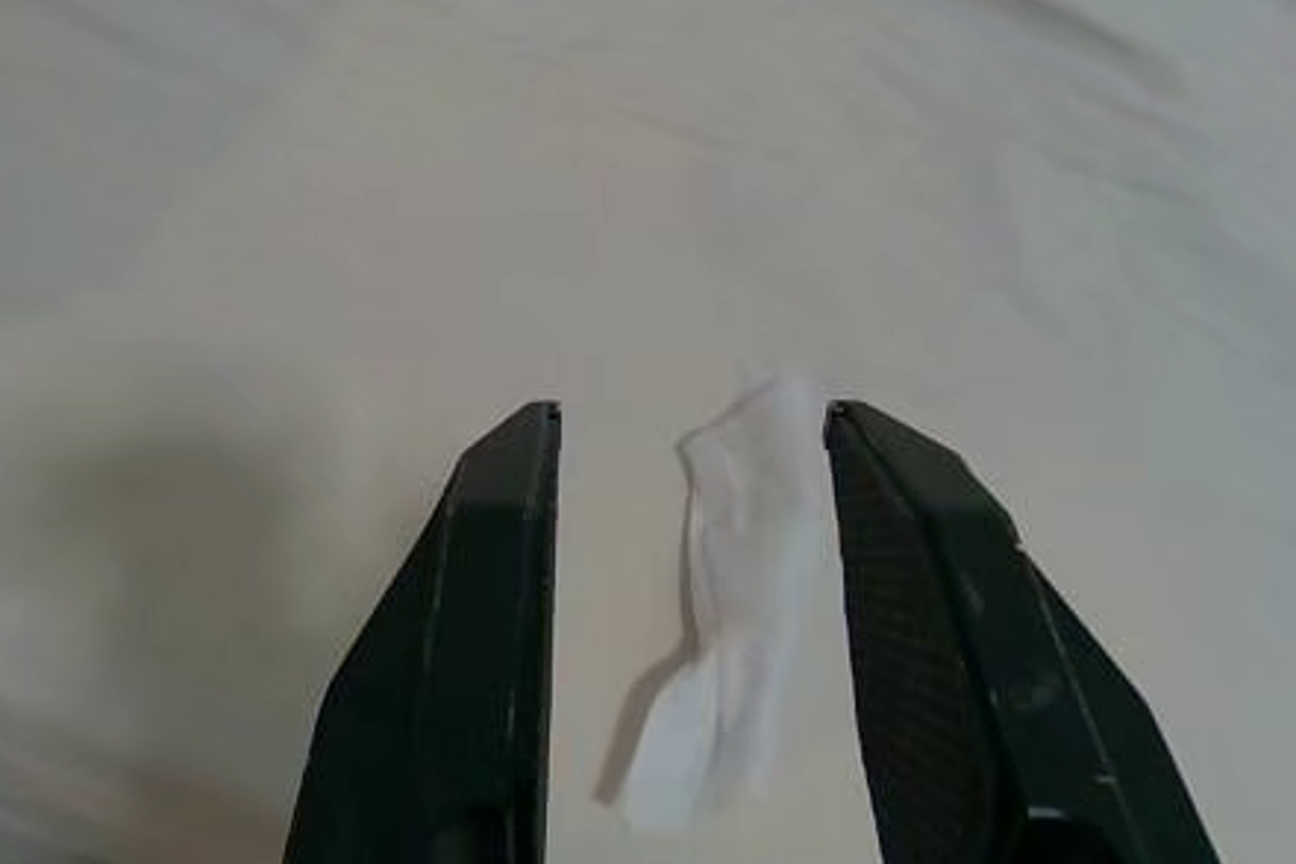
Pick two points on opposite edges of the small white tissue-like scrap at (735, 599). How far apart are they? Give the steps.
Physical size: about 12.3 cm
Endpoints: (696, 819), (776, 376)
Size in pixels = sqrt((776 - 696)^2 + (819 - 376)^2) = 450 px
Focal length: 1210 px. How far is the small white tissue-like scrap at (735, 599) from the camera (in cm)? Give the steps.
Depth = focal length * physical size / size in pixels = 1210 * 12.3 / 450 = 33.1 cm
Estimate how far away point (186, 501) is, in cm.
33.2
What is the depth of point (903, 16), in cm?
41.5
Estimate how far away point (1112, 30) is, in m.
0.420
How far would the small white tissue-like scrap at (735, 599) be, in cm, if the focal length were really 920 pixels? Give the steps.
Depth = focal length * physical size / size in pixels = 920 * 12.3 / 450 = 25.1 cm
